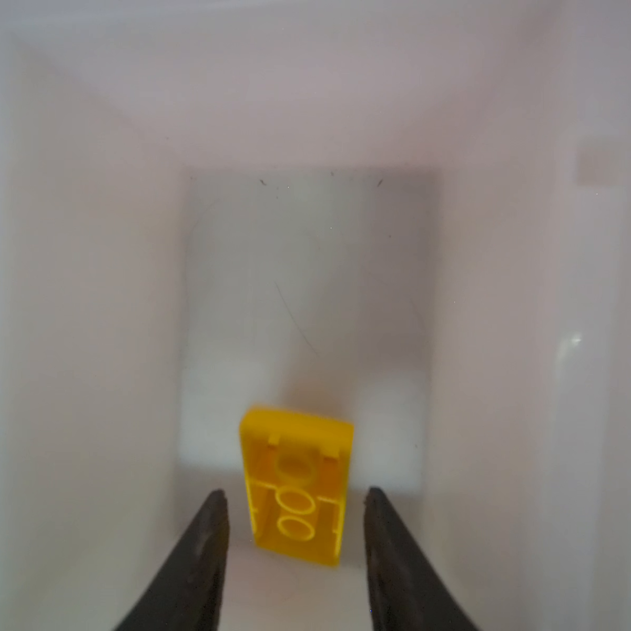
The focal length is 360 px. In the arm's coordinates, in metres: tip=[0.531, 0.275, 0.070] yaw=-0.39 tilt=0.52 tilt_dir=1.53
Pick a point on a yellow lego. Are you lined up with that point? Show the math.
Yellow lego: pixel (296, 448)
Going straight down, the gripper lands at: (301, 477)
Error right in the image: about -0.003 m
Error up in the image: about 0.007 m
Image right, in the arm's axes = (cos(yaw), sin(yaw)) = (cos(-0.39), sin(-0.39)) = (0.925, -0.380)
Image up, in the arm's axes = (-sin(yaw), cos(yaw)) = (0.380, 0.925)
Move = error right * image right + error up * image up = -0.003 * (0.925, -0.380) + 0.007 * (0.380, 0.925) = (0.000, 0.008) m
New position = tip + move = (0.531, 0.275) + (0.000, 0.008) = (0.531, 0.283) m
Length of the move = sqrt(0.000^2 + 0.008^2) = 0.008 m
Lined up (within 0.02 m)? 0.008 < 0.02, so yes
